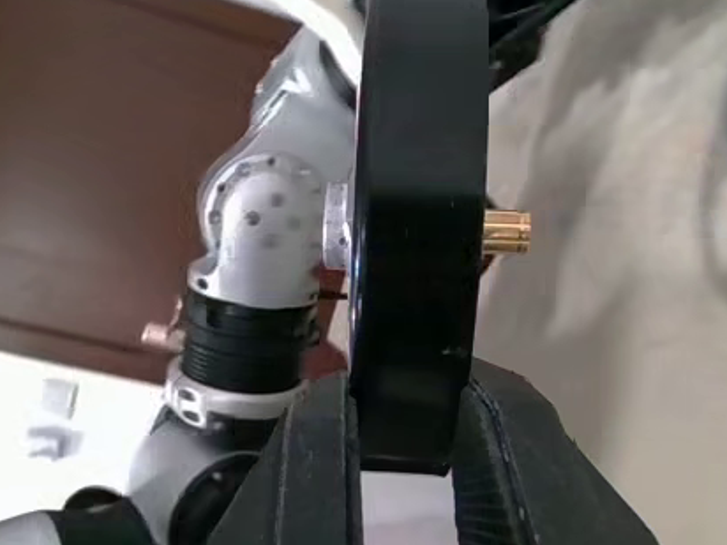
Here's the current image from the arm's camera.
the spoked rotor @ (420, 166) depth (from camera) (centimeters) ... 8
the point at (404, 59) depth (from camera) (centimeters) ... 9
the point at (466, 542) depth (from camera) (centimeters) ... 8
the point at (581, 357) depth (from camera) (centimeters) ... 26
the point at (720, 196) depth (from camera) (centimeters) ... 21
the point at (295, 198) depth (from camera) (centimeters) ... 28
